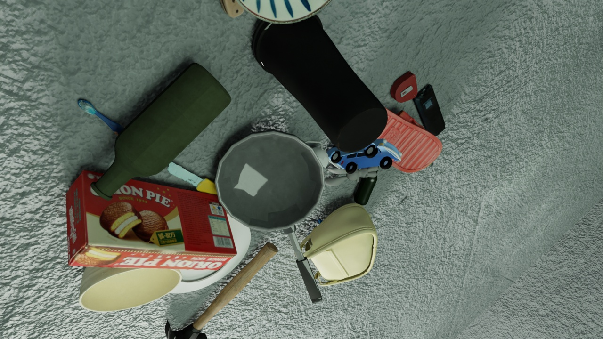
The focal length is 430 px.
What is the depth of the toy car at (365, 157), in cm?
78.7
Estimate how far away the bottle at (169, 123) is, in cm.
56.2
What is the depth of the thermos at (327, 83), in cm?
56.5
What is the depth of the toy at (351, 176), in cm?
88.3
